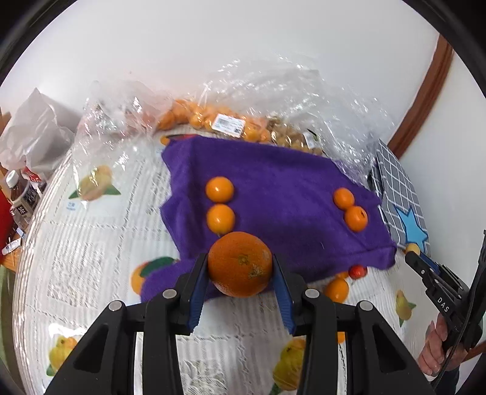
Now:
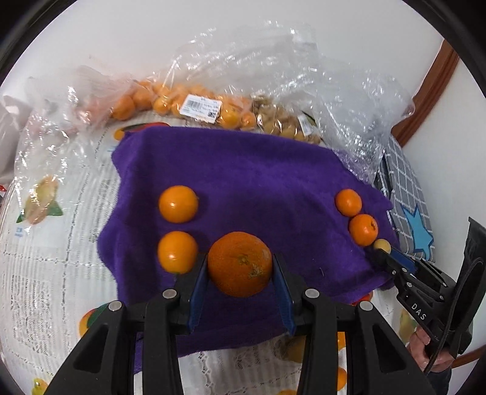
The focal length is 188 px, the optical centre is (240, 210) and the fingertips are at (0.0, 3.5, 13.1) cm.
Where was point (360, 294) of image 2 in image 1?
[355, 265]
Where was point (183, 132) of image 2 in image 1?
[218, 141]
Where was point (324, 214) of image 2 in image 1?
[323, 206]
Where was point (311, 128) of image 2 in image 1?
[314, 142]
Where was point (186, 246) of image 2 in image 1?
[228, 215]
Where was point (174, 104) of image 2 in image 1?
[207, 121]
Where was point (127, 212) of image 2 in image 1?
[186, 190]
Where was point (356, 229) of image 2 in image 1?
[349, 217]
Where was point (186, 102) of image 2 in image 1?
[217, 120]
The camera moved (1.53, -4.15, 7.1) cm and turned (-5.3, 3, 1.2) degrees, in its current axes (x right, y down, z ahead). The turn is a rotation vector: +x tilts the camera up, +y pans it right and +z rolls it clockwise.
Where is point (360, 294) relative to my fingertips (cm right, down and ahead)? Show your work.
Match in image 1: (355, 265)
Lens distortion: too large to triangulate
Depth ≈ 14.0 cm
Right of the camera ≈ 11.6 cm
Down from the camera ≈ 8.1 cm
From the fingertips = (right, down, depth) − fingertips = (11.6, 8.1, 14.0) − (0.0, 3.5, 13.1) = (11.6, 4.6, 0.9) cm
Is that point where the fingertips would close? no
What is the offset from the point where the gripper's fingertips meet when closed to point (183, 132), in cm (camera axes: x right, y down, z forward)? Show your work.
Match in image 1: (218, 141)
Lens distortion: too large to triangulate
Depth ≈ 18.7 cm
Right of the camera ≈ -6.3 cm
Down from the camera ≈ -8.7 cm
From the fingertips = (right, down, depth) − fingertips = (-6.3, -8.7, 18.7) − (0.0, 3.5, 13.1) = (-6.3, -12.2, 5.6) cm
Is that point where the fingertips would close? no
